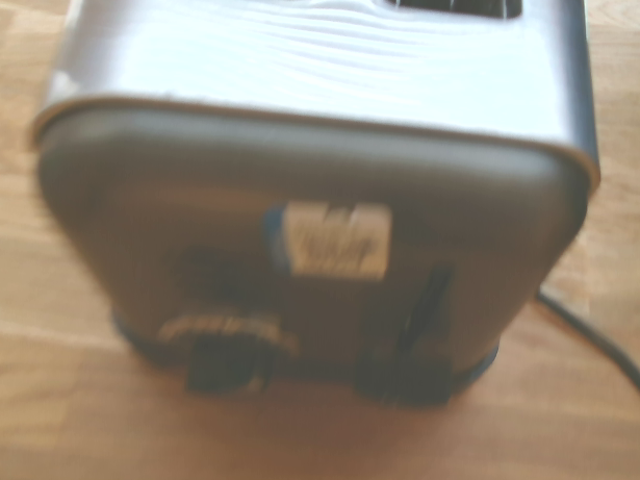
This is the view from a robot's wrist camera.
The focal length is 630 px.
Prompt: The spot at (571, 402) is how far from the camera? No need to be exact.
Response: 12 inches.

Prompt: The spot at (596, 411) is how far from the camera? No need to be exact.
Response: 12 inches.

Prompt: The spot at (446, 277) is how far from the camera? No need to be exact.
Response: 7 inches.

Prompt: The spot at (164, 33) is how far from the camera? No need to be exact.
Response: 7 inches.

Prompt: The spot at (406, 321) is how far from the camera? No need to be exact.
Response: 9 inches.

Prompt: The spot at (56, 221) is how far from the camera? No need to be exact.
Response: 7 inches.

